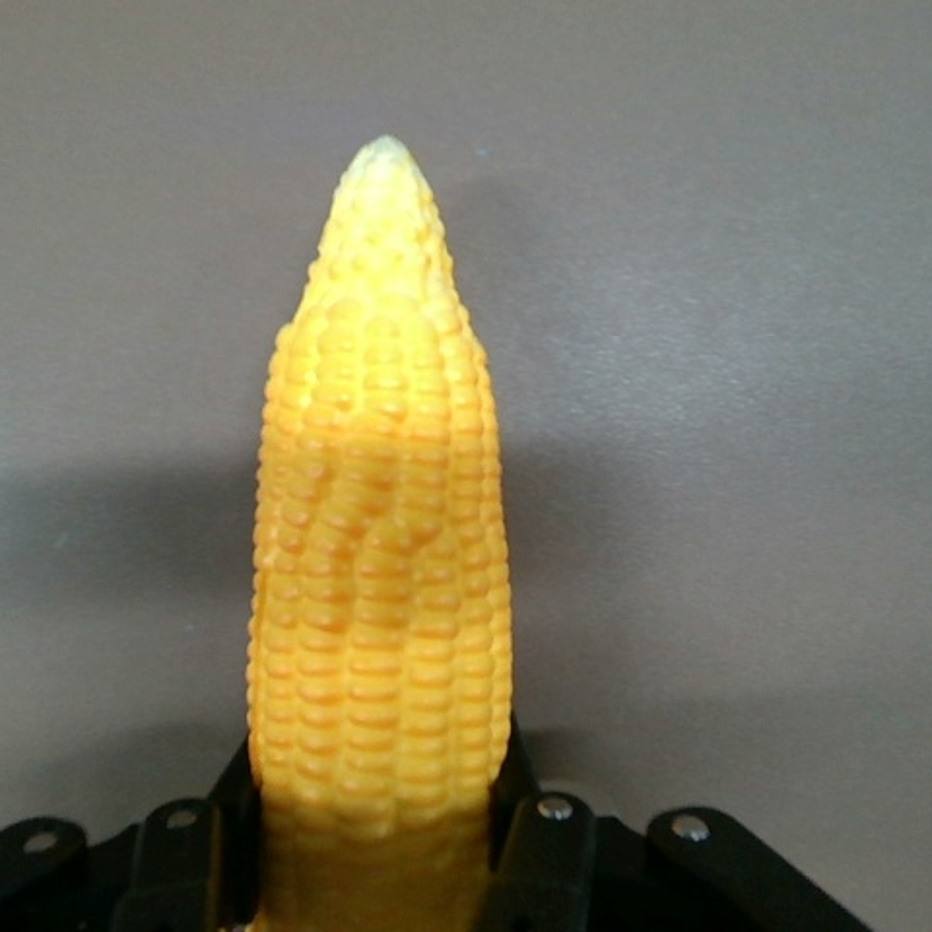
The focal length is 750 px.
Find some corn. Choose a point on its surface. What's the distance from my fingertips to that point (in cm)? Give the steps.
Where the fingertips would meet: at (388, 742), depth ~ 16.4 cm
Corn: at (379, 655), depth ~ 11.7 cm
Forward = object depth - fingertip depth = 11.7 - 16.4 = -4.7 cm
Right of the fingertips ~ 0.2 cm
Down from the fingertips ~ -3.1 cm
Straight-line distance = sqrt(forward**2 + right**2 + down**2) = sqrt((-4.7)**2 + 0.2**2 + (-3.1)**2) = 5.6 cm
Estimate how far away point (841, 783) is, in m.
0.149
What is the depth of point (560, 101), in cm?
14.5
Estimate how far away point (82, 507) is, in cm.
15.3
